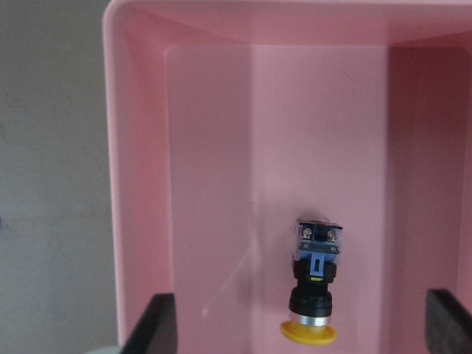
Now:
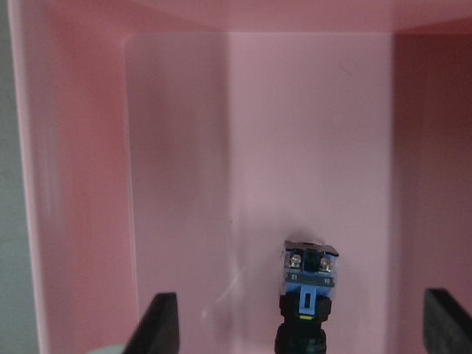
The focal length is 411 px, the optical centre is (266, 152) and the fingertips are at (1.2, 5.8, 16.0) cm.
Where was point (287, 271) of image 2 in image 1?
[300, 241]
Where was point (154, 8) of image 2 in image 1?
[198, 28]
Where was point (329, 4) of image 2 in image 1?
[337, 26]
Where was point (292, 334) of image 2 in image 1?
[304, 293]
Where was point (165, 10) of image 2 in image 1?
[206, 29]
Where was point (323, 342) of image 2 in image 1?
[329, 301]
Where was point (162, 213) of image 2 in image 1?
[195, 196]
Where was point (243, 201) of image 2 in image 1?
[262, 186]
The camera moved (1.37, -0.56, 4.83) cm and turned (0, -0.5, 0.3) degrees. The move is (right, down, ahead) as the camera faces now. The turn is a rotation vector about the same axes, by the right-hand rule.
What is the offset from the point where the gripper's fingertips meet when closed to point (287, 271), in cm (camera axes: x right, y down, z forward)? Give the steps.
Match in image 1: (300, 241)
Lens distortion: small
Without the rotation = (300, 241) rotated by (0, 0.5, -0.3) degrees = (304, 241)
Disparity in y = 241 − 271 = -30 px
Pixels from centre = 241 − 152 = 89 px
Depth = (focal length × move down − pixels from centre × move ahead) / disparity = (411 × (-0.56) − 89 × 4.83) / (-30) = (-230.16 − 429.87) / (-30) = -660.03 / (-30) = 22.0 cm
Right of the camera = (x − centre x) × depth / focal length = (287 − 266) × 22.0 / 411 = 1.1 cm
Down from the camera = (y − centre y) × depth / focal length = (271 − 152) × 22.0 / 411 = 6.4 cm
From the fingertips = (right, down, depth) − fingertips = (1.1, 6.4, 22.0) − (1.2, 5.8, 16.0) = (-0.1, 0.6, 6.0) cm
If I closed now, would that point be between the fingertips? no
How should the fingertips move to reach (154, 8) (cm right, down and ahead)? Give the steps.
Match in image 1: (198, 28)
Lens distortion: small
Without the rotation = (198, 28) rotated by (0, 0.5, -0.3) degrees = (201, 29)
Disparity in x = 201 − 154 = 47 px
Pixels from centre = 201 − 266 = -65 px
Depth = (focal length × move right − pixels from centre × move ahead) / disparity = (411 × 1.37 − (-65) × 4.83) / 47 = (563.07 − (-313.95)) / 47 = 877.02 / 47 = 18.7 cm
Right of the camera = (x − centre x) × depth / focal length = (154 − 266) × 18.7 / 411 = -5.1 cm
Down from the camera = (y − centre y) × depth / focal length = (8 − 152) × 18.7 / 411 = -6.6 cm
From the fingertips = (right, down, depth) − fingertips = (-5.1, -6.6, 18.7) − (1.2, 5.8, 16.0) = (-6.3, -12.4, 2.7) cm
If I closed now, would that point be between the fingertips? no
